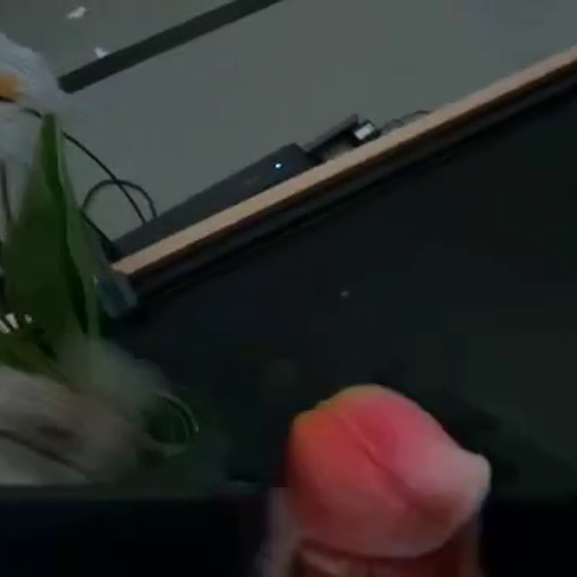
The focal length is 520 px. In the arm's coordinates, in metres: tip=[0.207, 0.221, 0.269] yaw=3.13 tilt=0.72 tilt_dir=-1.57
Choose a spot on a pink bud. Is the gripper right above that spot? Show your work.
Pink bud: at (385, 478)
Going straight down, the gripper lands at: (311, 463)
Error right in the image ≈ 0.004 m
Error up in the image ≈ -0.020 m
Image right, in the arm's axes = (cos(yaw), sin(yaw)) = (cos(3.13), sin(3.13)) = (-1.000, 0.012)
Image up, in the arm's axes = (-sin(yaw), cos(yaw)) = (-0.012, -1.000)
Move = error right × image right + error up × image up = 0.004 × (-1.000, 0.012) + (-0.020) × (-0.012, -1.000) = (-0.004, 0.020) m
Target = tip + move = (0.207, 0.221) + (-0.004, 0.020) = (0.203, 0.241) m
Length of the move = √((-0.004)² + 0.020²) = 0.02040 m
Lined up (within 0.02 m)? 0.02040 ≥ 0.02, so no
